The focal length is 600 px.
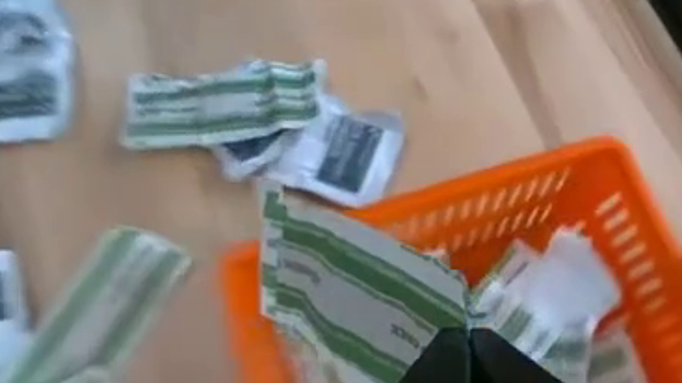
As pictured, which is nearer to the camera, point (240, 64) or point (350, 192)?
point (350, 192)

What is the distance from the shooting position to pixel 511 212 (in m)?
0.236

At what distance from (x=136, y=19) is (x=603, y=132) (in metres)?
0.230

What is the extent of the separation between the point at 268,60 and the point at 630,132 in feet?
0.581

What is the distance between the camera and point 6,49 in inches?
11.77

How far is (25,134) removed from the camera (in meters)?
0.281

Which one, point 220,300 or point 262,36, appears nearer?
point 220,300

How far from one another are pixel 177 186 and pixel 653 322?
0.200 m

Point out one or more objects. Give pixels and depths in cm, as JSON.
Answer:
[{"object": "loose packets", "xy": [222, 103], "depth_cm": 28.4}]

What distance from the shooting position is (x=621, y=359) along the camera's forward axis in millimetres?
218

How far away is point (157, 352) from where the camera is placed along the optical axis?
0.778ft

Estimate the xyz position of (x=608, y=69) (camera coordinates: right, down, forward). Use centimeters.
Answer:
(13.5, -6.2, 29.8)

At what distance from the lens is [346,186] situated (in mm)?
265

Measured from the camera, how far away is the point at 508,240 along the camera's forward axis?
9.88 inches

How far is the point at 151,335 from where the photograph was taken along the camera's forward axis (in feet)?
0.787

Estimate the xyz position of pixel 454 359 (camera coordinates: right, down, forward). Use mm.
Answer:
(17, 25, 87)

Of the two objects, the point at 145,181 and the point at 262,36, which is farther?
the point at 262,36

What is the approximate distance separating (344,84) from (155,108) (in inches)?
3.37
